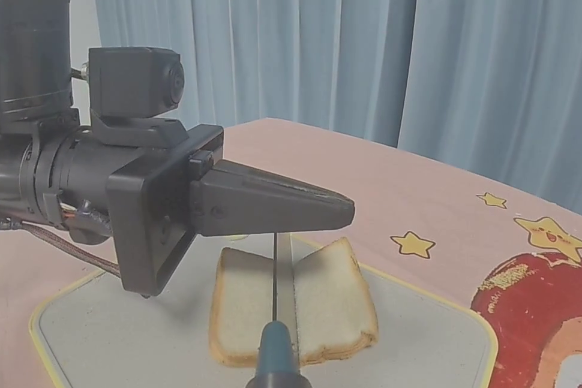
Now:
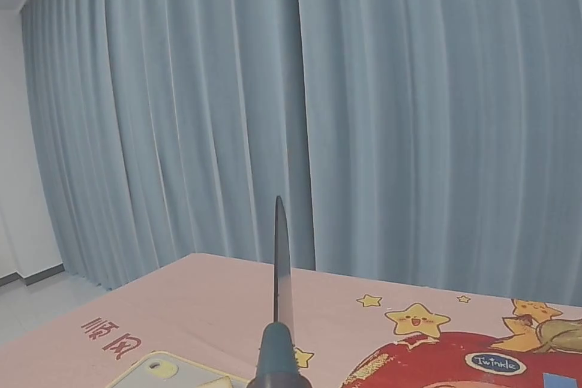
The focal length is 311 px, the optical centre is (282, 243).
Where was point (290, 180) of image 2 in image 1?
[384, 64]
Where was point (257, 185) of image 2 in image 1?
[344, 65]
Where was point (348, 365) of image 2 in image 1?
[481, 267]
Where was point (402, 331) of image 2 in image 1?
[538, 243]
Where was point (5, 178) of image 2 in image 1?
hidden
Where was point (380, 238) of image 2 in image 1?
[476, 149]
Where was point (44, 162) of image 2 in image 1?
[107, 35]
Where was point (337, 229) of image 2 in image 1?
[428, 129]
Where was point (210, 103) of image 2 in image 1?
out of view
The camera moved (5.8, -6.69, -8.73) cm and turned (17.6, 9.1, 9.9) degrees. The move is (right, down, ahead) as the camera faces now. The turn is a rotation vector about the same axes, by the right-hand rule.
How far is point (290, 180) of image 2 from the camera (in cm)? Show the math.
Match in image 1: (384, 64)
Lens distortion: too large to triangulate
Depth by eye ≈ 105.9 cm
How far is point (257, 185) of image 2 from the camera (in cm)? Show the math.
Match in image 1: (344, 65)
Lens distortion: too large to triangulate
Depth by eye ≈ 116.5 cm
